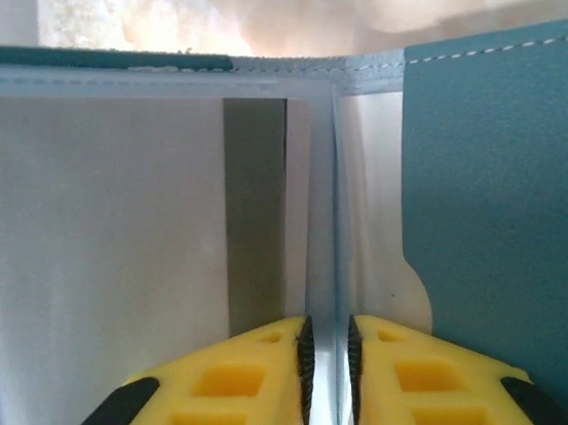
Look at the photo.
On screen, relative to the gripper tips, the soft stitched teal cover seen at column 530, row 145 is higher.
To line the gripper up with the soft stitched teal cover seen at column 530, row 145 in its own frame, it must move 5 cm up.
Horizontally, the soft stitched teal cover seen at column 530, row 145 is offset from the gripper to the right.
